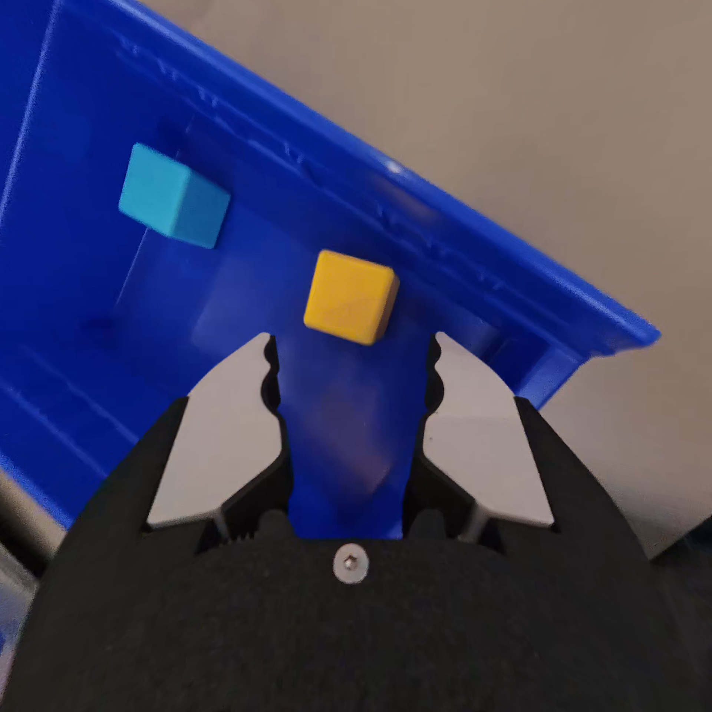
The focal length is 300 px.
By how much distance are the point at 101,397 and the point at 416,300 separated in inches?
8.87

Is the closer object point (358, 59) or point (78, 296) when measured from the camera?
point (358, 59)

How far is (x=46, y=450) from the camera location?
0.17m

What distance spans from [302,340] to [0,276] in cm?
18.0

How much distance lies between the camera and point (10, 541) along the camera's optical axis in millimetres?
342

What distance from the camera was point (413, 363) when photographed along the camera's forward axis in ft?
0.65

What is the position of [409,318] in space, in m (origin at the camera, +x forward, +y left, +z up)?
(0.193, -0.035, 0.024)

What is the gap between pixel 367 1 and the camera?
17.5 cm

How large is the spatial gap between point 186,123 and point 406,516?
292 millimetres

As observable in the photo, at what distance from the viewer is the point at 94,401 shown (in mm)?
202

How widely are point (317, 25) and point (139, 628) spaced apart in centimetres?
27.9

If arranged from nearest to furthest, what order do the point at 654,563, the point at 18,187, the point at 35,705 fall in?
the point at 35,705
the point at 18,187
the point at 654,563

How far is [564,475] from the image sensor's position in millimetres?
67

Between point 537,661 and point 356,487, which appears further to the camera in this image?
point 356,487

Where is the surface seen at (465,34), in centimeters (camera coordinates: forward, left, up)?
(16.6, -6.1, 17.8)

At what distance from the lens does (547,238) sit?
17.0 centimetres

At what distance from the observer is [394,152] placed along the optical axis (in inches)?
7.20

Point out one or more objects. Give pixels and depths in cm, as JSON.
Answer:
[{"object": "cyan cube", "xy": [173, 196], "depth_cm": 17.4}, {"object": "yellow cube", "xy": [348, 296], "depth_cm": 15.7}, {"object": "blue bin", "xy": [462, 246], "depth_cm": 10.4}]
